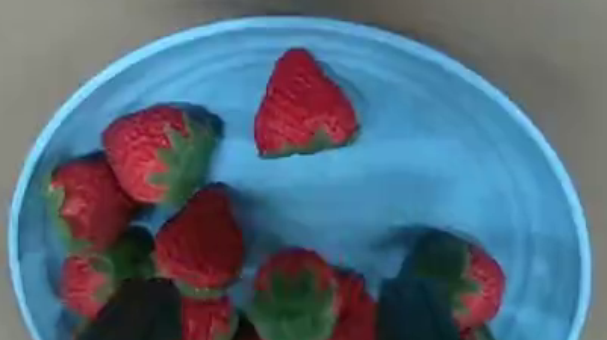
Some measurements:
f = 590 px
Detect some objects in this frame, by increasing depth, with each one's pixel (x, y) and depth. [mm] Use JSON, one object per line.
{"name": "red strawberry", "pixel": [301, 111], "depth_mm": 170}
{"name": "red strawberry", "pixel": [158, 154], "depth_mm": 179}
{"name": "red strawberry", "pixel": [88, 203], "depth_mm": 183}
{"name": "red strawberry", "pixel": [473, 281], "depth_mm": 191}
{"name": "red strawberry", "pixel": [202, 248], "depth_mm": 193}
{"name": "red strawberry", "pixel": [88, 280], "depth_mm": 195}

